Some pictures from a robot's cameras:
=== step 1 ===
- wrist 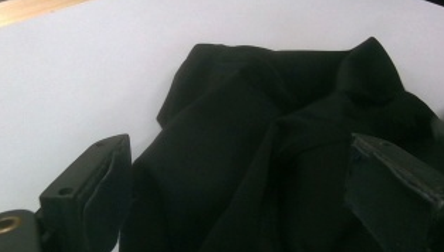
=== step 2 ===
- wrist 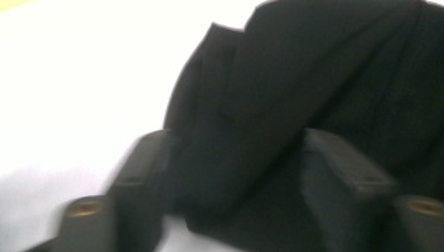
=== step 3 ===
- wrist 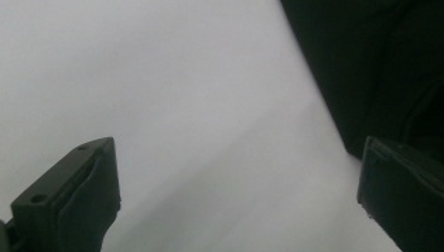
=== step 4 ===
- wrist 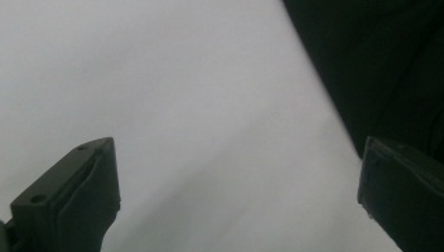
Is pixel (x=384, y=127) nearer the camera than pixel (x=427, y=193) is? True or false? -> False.
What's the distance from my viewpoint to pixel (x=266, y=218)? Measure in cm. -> Judging by eye, pixel (x=266, y=218) is 14.1 cm from the camera.
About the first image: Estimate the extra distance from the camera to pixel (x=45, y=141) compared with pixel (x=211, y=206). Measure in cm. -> Relative to the camera, pixel (x=45, y=141) is deeper than pixel (x=211, y=206) by 4.6 cm.
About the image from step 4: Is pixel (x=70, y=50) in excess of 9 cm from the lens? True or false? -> True.
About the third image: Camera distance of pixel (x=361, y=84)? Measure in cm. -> From the lens, pixel (x=361, y=84) is about 18.1 cm away.
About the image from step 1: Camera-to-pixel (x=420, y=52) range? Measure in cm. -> The estimated depth of pixel (x=420, y=52) from the camera is 34.8 cm.
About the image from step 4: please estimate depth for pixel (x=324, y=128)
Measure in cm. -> The picture puts pixel (x=324, y=128) at a depth of 16.9 cm.
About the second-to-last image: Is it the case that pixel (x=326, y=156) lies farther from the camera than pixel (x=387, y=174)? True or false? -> True.
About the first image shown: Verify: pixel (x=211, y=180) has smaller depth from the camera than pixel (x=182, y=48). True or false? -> True.
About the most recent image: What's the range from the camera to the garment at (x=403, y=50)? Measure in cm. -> The garment at (x=403, y=50) sits 18.4 cm from the camera.
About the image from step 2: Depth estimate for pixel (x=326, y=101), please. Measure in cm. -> Pixel (x=326, y=101) lies at roughly 17.3 cm from the camera.
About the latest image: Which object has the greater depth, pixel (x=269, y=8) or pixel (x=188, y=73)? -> Of pixel (x=269, y=8) and pixel (x=188, y=73), the more distant from the viewpoint is pixel (x=269, y=8).
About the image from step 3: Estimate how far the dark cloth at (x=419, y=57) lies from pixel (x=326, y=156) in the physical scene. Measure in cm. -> The straight-line distance between pixel (x=326, y=156) and the dark cloth at (x=419, y=57) is 9.3 cm.
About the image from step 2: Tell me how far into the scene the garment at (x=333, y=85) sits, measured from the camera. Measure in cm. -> The distance from the camera to the garment at (x=333, y=85) is 17.6 cm.
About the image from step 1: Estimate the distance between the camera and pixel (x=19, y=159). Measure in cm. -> The distance between the lens and pixel (x=19, y=159) is 19.8 cm.
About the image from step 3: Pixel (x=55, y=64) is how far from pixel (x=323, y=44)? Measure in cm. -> distance from pixel (x=323, y=44) to pixel (x=55, y=64) is roughly 15.4 cm
